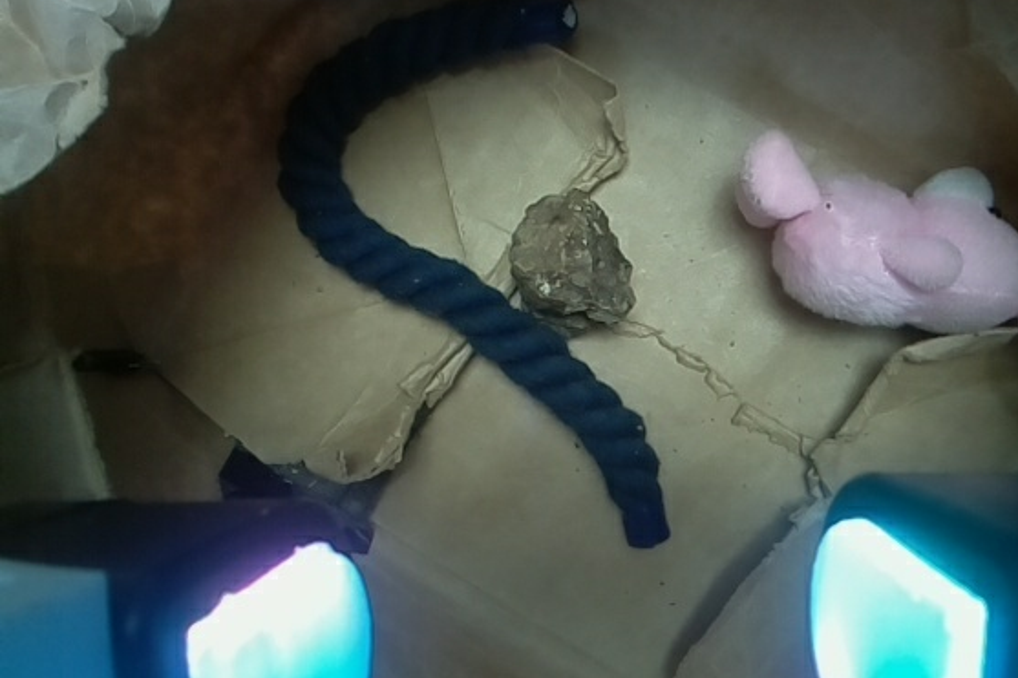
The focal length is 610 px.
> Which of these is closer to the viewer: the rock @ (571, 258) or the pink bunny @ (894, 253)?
the pink bunny
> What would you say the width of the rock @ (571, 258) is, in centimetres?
3 centimetres
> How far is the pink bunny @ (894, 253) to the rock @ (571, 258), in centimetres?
8 centimetres
